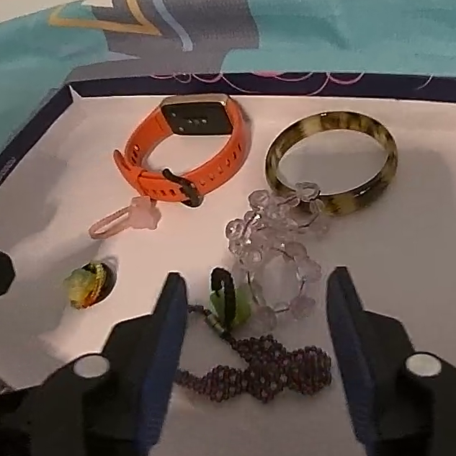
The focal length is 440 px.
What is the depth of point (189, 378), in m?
0.148
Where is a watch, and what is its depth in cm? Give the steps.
Pixel: (209, 114)
Opposite edges: (142, 195), (234, 100)
Span in pixels = sqrt((234 - 142)^2 + (195 - 100)^2) = 132 px
Physical span: about 6.7 cm
Depth = focal length * physical span / span in pixels = 440 * 6.7 / 132 = 22.3 cm
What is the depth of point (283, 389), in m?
0.136
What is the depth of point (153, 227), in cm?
20.7
